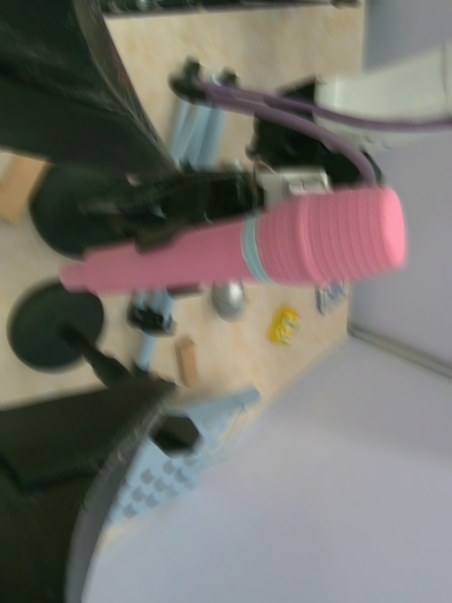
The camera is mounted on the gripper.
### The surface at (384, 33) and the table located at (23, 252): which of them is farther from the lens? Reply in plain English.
I'd go with the surface at (384, 33).

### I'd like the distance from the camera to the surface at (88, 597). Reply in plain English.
The camera is 0.629 metres from the surface at (88, 597).

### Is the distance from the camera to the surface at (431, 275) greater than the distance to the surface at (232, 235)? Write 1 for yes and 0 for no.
1

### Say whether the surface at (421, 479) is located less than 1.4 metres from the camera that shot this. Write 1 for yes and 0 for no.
1

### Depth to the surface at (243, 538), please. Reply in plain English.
Roughly 0.683 metres.

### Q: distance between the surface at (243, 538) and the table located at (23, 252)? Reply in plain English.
0.569 metres or so.

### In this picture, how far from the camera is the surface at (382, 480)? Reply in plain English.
That's 0.739 metres.

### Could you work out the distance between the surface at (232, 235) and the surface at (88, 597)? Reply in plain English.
About 0.675 metres.

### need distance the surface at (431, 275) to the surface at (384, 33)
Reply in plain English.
Close to 0.473 metres.

